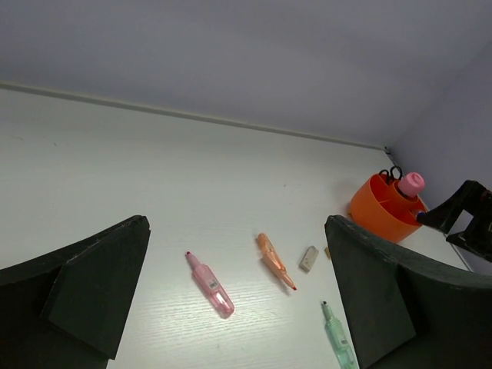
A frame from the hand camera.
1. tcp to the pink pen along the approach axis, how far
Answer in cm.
Roughly 10.6 cm.
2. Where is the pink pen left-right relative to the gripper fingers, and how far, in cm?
Looks like 6.2 cm to the left.
